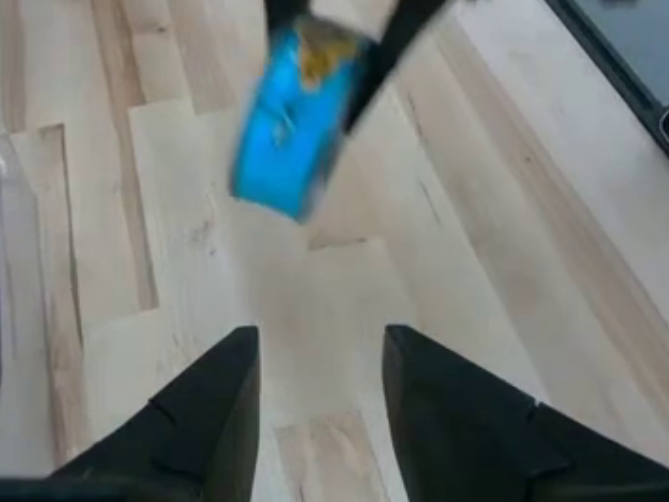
- how far apart the surface at column 664, row 258 and the surface at column 139, row 16
Use centimeters.
= 39.1
- At what distance from the camera does the surface at column 139, row 16 appear, in centimeters?
= 45.5
- Distance of the surface at column 465, row 290 from the lens, in centimeters?
= 34.2
- How far off is the surface at column 664, row 258 from whoever took this picture, in centimeters?
= 35.8
- Which is farther away in this picture, the surface at column 467, row 489 or the surface at column 97, row 127?
= surface at column 97, row 127
- Calculate the distance from the surface at column 465, row 290 to the surface at column 254, row 52. Use centimeters.
= 22.9
- Tell me how far into the scene the surface at column 254, row 52 sits, measured from the camera. Use centimeters.
= 43.7
